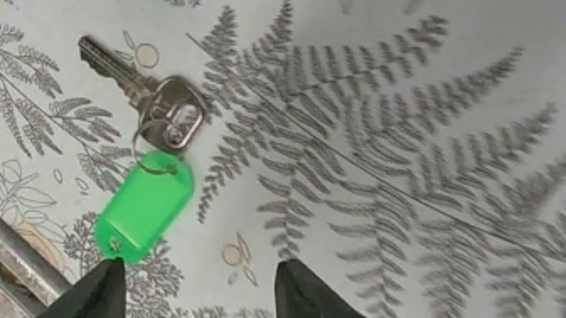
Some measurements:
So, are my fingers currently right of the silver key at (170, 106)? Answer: Yes.
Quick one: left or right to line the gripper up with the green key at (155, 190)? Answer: Left.
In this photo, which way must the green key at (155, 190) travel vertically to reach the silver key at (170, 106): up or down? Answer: Up.
